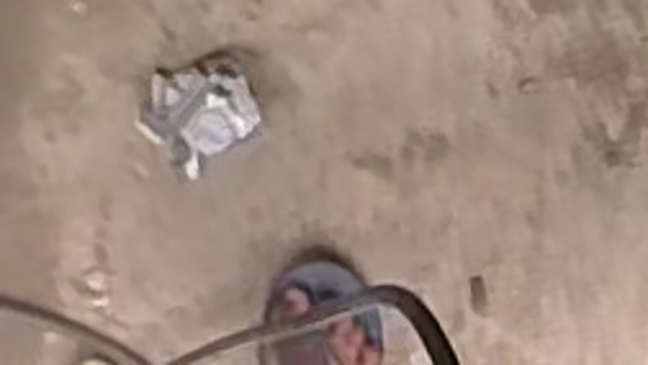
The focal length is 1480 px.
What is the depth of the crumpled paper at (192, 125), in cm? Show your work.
Opposite edges: (151, 141), (243, 71)
Physical span ~ 11.3 cm
Span in pixels = sqrt((243 - 151)**2 + (141 - 71)**2) = 116 px
Depth = focal length * physical span / span in pixels = 1480 * 11.3 / 116 = 144.2 cm
